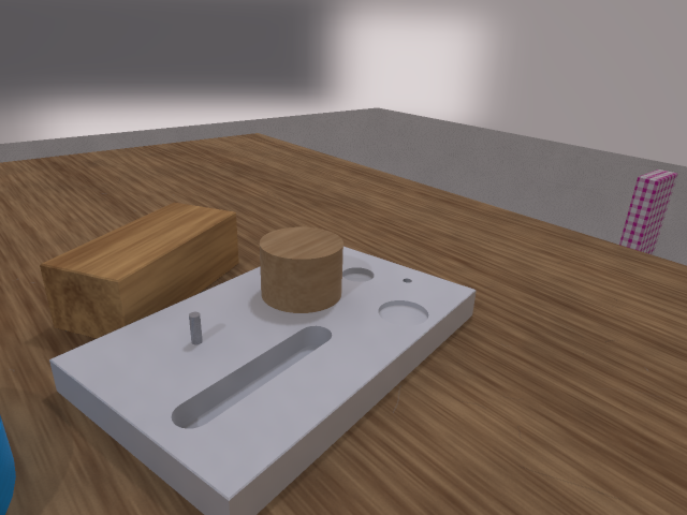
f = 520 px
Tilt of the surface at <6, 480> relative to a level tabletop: 90°
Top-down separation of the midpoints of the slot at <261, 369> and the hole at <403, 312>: 3.5 inches
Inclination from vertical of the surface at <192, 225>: 90°
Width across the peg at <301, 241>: 1.8 inches
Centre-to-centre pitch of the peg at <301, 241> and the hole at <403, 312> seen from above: 2.4 inches
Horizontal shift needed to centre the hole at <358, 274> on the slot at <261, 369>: 4.3 inches
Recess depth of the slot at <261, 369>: 0.5 inches
